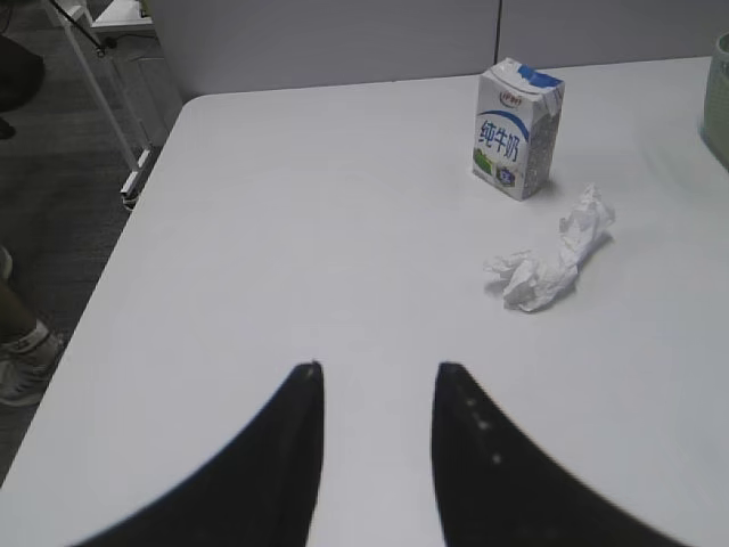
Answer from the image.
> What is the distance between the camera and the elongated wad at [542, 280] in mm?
The depth is 430 millimeters.
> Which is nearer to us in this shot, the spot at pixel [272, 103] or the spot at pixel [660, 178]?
The closer one is the spot at pixel [660, 178].
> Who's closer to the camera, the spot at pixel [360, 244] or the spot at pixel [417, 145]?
the spot at pixel [360, 244]
